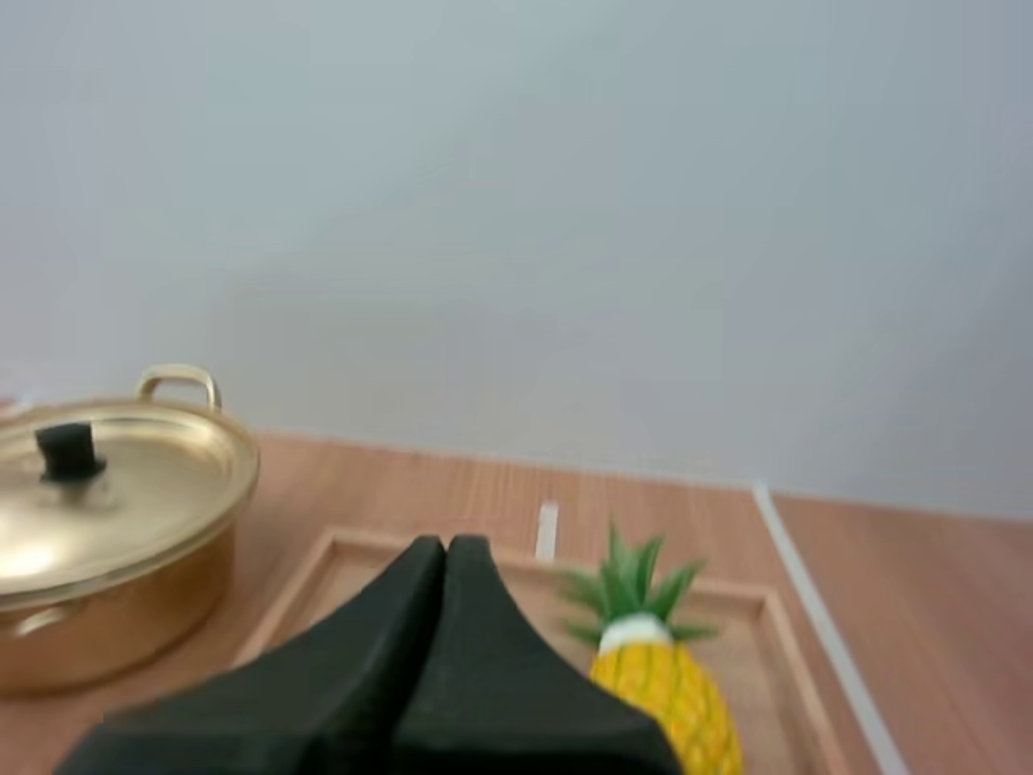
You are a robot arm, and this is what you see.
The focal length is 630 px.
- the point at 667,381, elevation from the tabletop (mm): 96
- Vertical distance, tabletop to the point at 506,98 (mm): 294
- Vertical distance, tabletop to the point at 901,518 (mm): 0
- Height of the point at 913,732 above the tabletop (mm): 0
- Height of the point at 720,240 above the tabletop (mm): 214
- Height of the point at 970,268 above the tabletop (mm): 212
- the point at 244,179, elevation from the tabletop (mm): 224
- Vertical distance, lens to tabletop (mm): 316
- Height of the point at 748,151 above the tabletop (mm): 276
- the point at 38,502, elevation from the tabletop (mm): 107
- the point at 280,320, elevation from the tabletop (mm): 112
